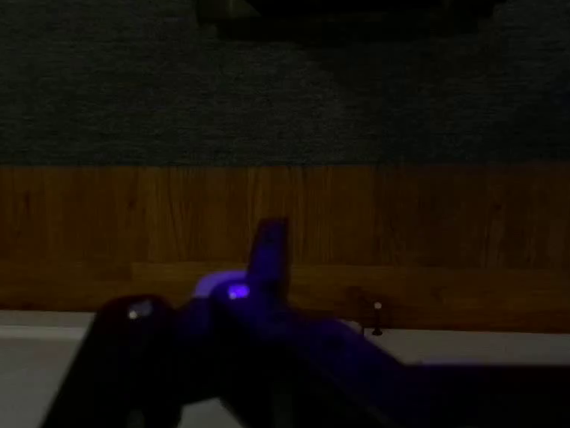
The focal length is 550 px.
In camera coordinates, the spot at (x=7, y=159) has a depth of one hundred forty-four centimetres.
The distance from the spot at (x=361, y=91) to the spot at (x=257, y=110) is twenty-five centimetres.
The estimated depth of the spot at (x=29, y=150) from the camera is one hundred forty-two centimetres.
